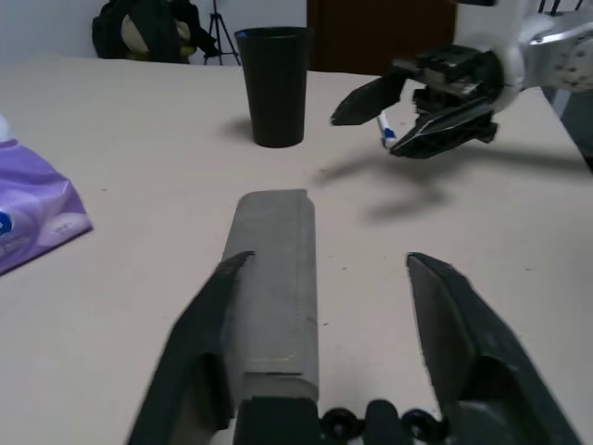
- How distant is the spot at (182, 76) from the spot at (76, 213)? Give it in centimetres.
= 58.4
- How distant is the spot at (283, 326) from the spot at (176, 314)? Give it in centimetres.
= 8.0
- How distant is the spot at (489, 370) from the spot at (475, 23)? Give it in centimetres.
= 29.7
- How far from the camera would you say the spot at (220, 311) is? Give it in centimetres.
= 8.2
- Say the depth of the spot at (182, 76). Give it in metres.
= 0.772
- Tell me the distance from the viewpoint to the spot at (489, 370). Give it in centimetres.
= 7.0
